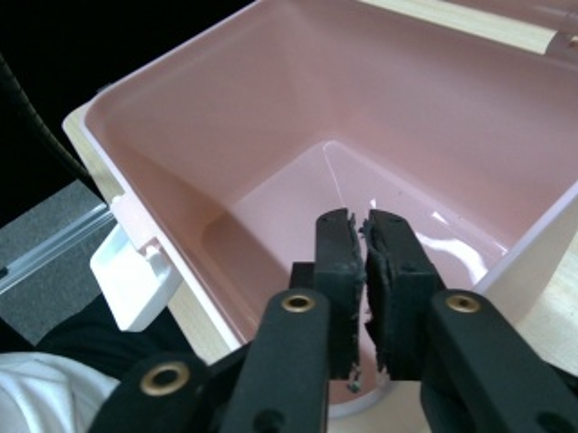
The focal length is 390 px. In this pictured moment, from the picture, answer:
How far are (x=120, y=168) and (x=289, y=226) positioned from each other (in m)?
0.14

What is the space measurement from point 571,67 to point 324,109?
188 millimetres

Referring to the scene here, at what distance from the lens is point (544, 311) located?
0.679 ft

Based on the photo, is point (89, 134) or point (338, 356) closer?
point (338, 356)

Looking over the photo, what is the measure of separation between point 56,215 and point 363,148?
1.33m

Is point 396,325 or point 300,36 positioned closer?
point 396,325

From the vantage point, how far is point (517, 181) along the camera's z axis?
0.19 meters

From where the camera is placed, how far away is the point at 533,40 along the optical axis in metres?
0.35

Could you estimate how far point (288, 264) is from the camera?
0.893 ft

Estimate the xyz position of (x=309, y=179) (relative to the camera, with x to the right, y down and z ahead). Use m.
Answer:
(0.017, -0.030, 0.316)

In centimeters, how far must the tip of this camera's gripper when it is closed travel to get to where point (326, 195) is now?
19.1

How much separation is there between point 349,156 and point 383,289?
0.26 meters

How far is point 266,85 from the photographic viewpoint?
277 mm

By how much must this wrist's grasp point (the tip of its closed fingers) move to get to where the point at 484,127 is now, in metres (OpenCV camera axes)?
(0.080, -0.052, 0.079)

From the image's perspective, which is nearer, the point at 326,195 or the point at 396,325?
the point at 396,325

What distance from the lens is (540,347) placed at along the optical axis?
0.20 meters

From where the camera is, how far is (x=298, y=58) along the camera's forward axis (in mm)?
275

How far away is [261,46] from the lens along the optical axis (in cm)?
25.9

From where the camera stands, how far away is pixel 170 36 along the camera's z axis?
1081mm

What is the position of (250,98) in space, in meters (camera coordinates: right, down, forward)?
(-0.026, -0.082, 0.275)

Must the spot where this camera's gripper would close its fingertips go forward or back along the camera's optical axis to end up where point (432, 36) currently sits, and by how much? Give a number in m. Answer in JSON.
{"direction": "forward", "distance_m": 0.071}

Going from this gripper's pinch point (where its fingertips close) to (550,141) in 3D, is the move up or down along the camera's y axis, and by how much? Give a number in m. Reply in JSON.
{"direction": "up", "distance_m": 0.040}

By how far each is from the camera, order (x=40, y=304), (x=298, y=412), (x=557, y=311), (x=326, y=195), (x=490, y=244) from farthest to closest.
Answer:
1. (x=40, y=304)
2. (x=326, y=195)
3. (x=490, y=244)
4. (x=557, y=311)
5. (x=298, y=412)

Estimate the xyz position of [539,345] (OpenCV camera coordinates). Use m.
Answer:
(0.134, 0.069, 0.198)

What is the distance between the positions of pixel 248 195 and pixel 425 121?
153 mm

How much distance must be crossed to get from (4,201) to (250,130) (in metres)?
1.16

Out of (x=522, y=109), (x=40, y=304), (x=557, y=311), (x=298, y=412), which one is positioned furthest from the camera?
(x=40, y=304)
